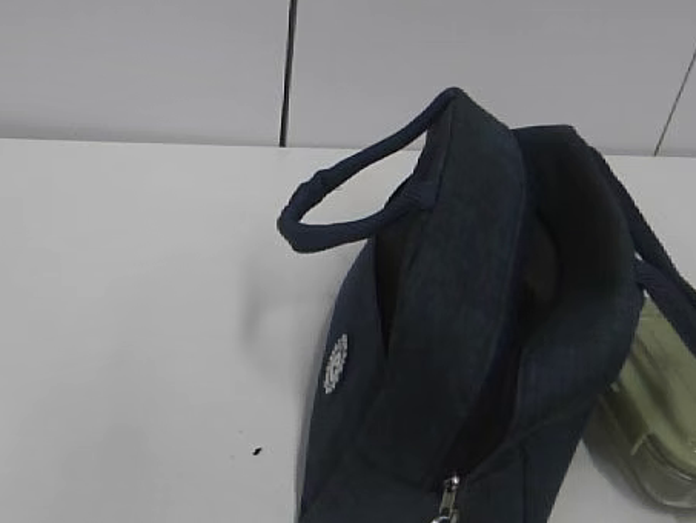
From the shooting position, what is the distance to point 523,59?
0.740m

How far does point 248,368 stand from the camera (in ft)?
1.679

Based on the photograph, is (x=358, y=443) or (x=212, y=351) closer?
(x=358, y=443)

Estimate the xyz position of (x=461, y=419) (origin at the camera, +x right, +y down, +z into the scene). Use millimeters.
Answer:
(48, 67, 324)

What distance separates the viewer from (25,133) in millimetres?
712

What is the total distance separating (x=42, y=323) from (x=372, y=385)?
0.923ft

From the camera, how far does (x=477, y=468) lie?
334 mm

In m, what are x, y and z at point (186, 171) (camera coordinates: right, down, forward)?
(-0.149, -0.083, 0.692)

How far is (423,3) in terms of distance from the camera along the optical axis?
0.688 metres

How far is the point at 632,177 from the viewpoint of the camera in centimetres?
79.0

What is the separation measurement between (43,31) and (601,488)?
1.864ft

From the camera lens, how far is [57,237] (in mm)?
594

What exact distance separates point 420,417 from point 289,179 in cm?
40.7

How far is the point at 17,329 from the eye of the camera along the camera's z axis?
0.512m

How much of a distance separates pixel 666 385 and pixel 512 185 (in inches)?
7.52

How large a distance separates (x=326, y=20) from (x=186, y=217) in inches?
8.62

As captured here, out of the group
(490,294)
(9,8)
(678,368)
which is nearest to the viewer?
(490,294)

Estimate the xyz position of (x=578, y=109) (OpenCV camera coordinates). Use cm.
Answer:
(23.6, -15.5, 78.9)

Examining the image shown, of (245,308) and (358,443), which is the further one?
(245,308)

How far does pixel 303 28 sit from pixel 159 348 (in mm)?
331

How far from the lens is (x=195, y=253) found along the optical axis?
1.976ft

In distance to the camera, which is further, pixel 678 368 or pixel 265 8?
pixel 265 8

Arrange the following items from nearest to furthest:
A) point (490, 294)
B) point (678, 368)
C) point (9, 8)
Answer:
point (490, 294), point (678, 368), point (9, 8)
